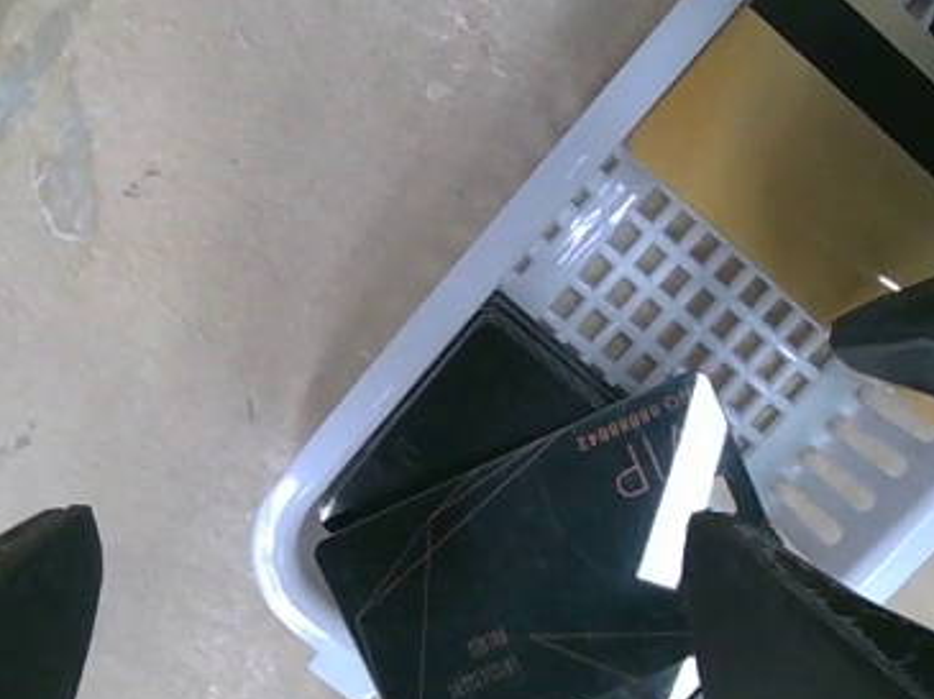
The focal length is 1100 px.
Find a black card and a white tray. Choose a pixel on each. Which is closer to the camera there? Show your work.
Black card: pixel (505, 579), depth: about 21.8 cm
White tray: pixel (605, 254), depth: about 24.2 cm
Compare the depths: 21.8 < 24.2
Closer to the camera: black card
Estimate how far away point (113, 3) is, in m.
0.23
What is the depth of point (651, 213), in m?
0.24
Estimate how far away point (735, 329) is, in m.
0.24
